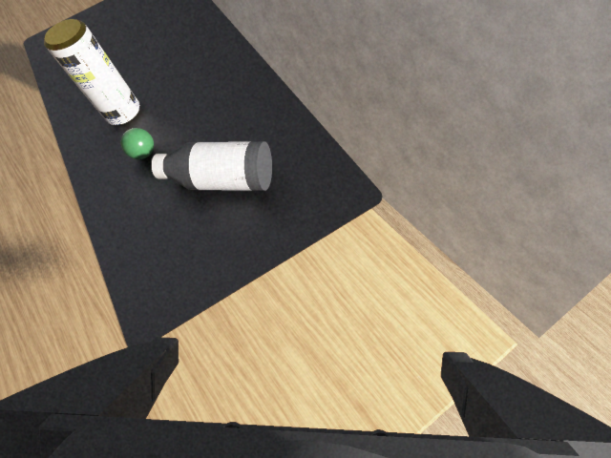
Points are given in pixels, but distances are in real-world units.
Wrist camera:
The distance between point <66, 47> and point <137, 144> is 13.0 centimeters.
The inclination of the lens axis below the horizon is 59°.
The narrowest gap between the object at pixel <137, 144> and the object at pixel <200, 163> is 3.5 centimeters.
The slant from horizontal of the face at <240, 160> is 25°.
